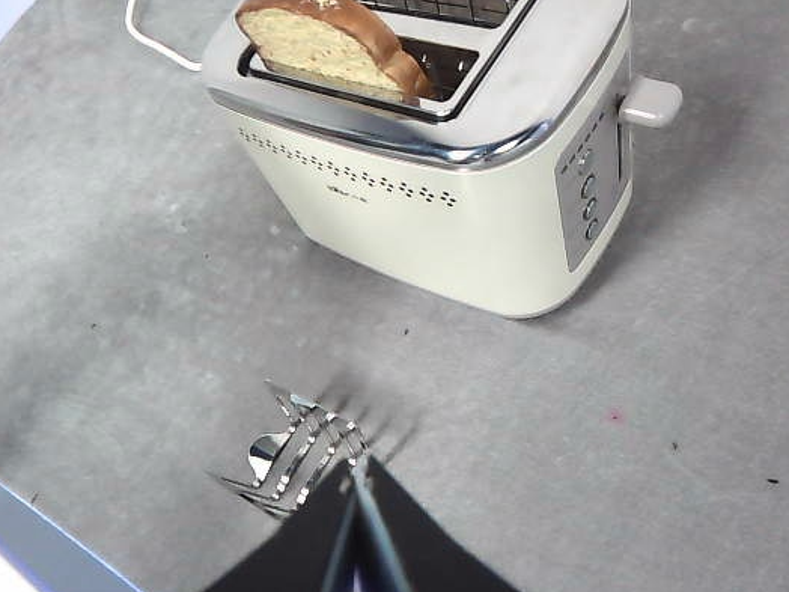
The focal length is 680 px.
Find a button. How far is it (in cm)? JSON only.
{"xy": [584, 158], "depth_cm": 36.3}
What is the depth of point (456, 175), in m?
0.338
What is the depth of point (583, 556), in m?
0.396
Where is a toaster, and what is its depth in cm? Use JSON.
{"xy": [482, 192], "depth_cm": 34.4}
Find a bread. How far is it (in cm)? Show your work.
Position in the image: (310, 33)
Edges: (237, 12), (412, 58)
Apparent span = √((412 − 237)² + (58 − 12)²) = 181 px
Physical span ≈ 10.0 cm
Depth = focal length × physical span ÷ apparent span = 680 × 10.0 ÷ 181 = 37.6 cm
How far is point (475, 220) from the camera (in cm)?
36.7
